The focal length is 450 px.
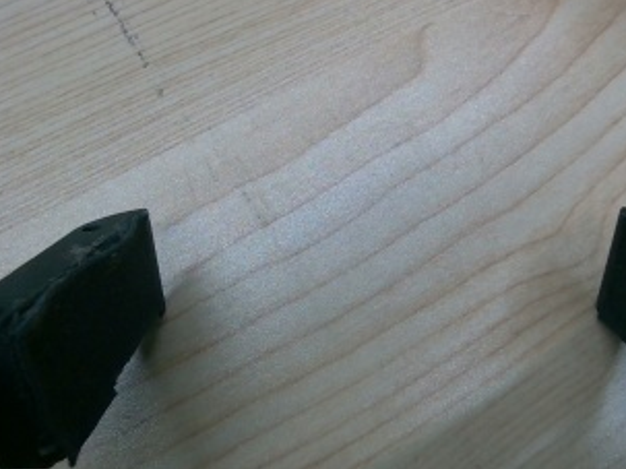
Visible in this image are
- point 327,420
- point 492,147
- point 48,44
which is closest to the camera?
point 327,420

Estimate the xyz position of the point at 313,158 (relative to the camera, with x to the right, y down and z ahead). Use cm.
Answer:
(0.0, -1.8, 10.9)

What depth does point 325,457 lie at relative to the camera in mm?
83

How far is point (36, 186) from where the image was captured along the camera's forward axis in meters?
0.11

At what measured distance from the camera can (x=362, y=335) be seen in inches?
3.60

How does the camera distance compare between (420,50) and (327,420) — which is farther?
(420,50)

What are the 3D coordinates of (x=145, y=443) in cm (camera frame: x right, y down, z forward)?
(-3.1, 3.9, 8.7)

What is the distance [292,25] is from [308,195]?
0.05 meters

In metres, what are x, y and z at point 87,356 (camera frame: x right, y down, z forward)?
(-0.032, 0.017, 0.066)

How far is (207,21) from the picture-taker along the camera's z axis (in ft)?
0.42

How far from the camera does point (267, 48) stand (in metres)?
0.12

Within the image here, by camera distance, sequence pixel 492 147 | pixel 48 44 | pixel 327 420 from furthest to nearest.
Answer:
pixel 48 44 → pixel 492 147 → pixel 327 420

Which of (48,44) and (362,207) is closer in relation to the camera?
(362,207)

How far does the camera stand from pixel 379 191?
0.10m

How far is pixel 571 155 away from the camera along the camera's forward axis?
105 mm

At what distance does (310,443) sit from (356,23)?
0.352ft

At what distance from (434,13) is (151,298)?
0.349ft

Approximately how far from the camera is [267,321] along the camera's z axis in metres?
0.09

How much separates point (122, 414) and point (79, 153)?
6.2 cm

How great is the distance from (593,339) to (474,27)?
0.09 m

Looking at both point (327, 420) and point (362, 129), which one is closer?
point (327, 420)

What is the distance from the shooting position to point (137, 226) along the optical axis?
0.260 ft

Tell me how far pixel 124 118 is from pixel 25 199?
29mm
